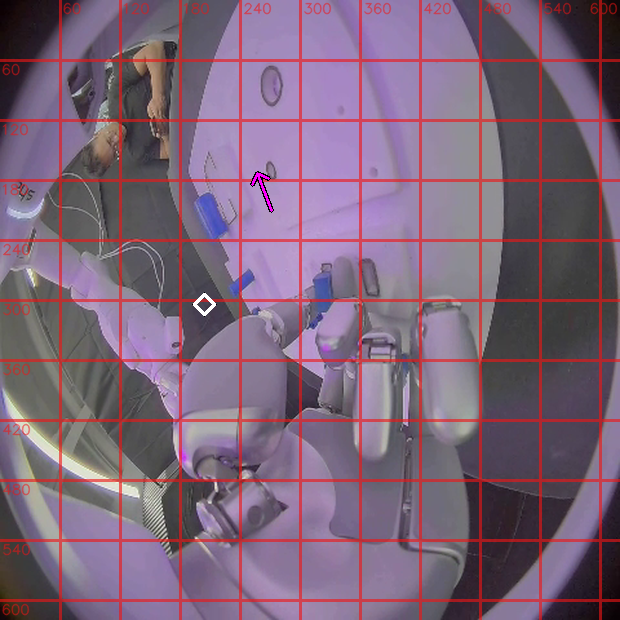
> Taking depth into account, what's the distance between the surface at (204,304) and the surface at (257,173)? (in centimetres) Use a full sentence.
A straight line from the surface at (204,304) to the surface at (257,173) would be 112.8 centimeters long.
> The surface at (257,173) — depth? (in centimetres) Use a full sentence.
The surface at (257,173) sits 13.2 centimeters from the camera.
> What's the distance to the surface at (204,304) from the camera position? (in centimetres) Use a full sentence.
In this image, the depth of the surface at (204,304) is roughly 104.2 centimeters.
